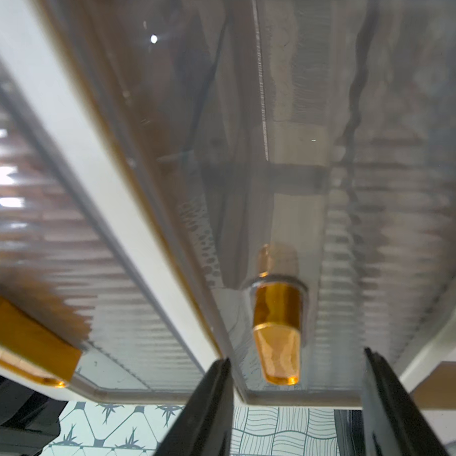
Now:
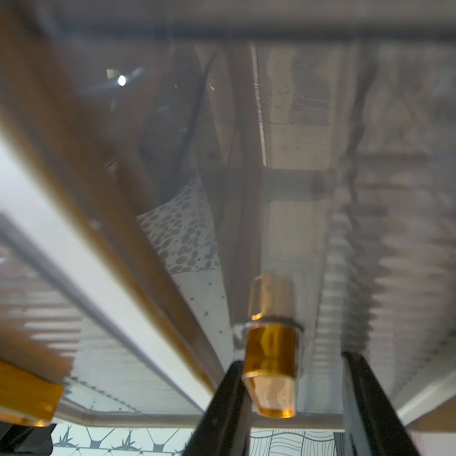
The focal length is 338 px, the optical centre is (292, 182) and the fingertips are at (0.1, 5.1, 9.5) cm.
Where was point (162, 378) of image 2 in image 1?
[174, 336]
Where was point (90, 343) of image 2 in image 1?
[111, 297]
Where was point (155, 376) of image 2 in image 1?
[168, 334]
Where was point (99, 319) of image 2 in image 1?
[124, 263]
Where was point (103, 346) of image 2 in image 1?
[122, 302]
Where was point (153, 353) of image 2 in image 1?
[168, 306]
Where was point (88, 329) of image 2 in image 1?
[111, 281]
